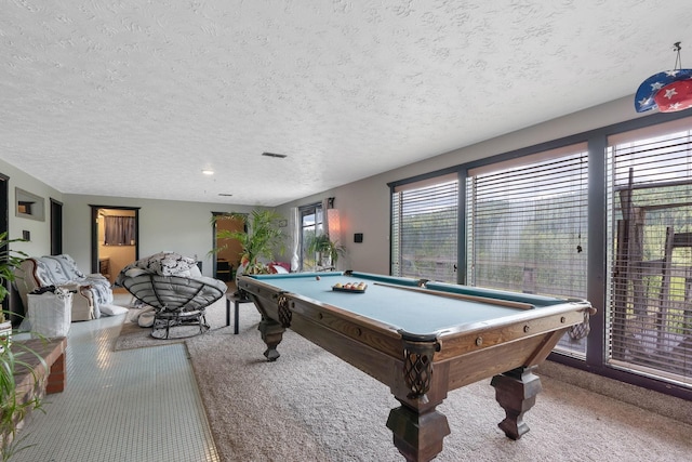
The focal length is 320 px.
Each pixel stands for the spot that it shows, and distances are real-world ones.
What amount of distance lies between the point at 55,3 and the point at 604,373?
400 centimetres

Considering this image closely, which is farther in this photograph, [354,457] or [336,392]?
[336,392]

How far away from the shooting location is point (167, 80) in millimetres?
2119

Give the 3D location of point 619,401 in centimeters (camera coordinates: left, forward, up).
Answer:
(-196, 231, -123)

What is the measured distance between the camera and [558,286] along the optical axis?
2807mm

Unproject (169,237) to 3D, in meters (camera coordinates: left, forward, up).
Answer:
(4.53, 8.23, -0.17)

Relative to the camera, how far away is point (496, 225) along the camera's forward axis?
3311mm

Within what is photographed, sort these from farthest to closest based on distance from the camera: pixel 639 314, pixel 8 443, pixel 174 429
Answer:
pixel 639 314 > pixel 174 429 > pixel 8 443

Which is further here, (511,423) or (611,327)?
(611,327)

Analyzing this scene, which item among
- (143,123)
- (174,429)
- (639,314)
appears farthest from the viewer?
(143,123)

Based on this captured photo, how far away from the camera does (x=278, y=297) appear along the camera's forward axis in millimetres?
2258

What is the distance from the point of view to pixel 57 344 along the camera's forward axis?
217 cm

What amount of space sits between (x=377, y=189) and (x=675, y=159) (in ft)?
11.1

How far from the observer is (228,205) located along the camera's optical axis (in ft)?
29.0

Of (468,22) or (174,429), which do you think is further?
(174,429)

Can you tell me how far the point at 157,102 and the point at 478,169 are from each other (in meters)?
3.09

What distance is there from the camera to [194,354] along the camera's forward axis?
10.3 ft

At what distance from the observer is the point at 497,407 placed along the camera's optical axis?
7.32ft

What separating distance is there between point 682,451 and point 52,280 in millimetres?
6854

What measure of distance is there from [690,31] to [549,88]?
0.69m

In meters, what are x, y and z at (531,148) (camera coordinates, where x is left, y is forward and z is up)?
(-1.73, 3.00, 0.77)

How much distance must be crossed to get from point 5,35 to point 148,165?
3.03m

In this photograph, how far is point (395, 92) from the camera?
233 centimetres
